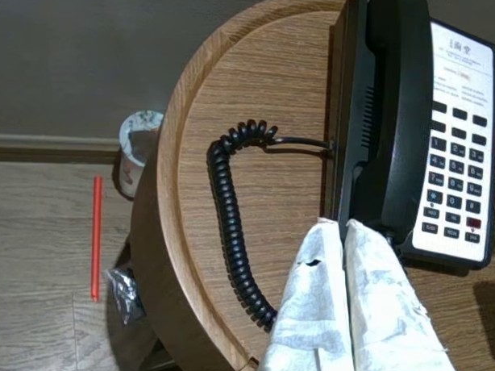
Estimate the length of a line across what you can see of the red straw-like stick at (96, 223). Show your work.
Physical size ≈ 23.1 cm
Edges: (94, 301), (98, 176)
Size in pixels = √((98 - 94)² + (301 - 176)²) = 125 px
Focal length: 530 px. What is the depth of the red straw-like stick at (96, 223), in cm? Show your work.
Distance = focal length · physical size / size in pixels = 530 · 23.1 / 125 = 97.9 cm
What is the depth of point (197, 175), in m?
0.395
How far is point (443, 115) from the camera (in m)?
0.442
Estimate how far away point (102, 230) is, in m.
0.942
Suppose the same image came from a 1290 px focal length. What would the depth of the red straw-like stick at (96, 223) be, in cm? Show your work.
Distance = focal length · physical size / size in pixels = 1290 · 23.1 / 125 = 238.4 cm
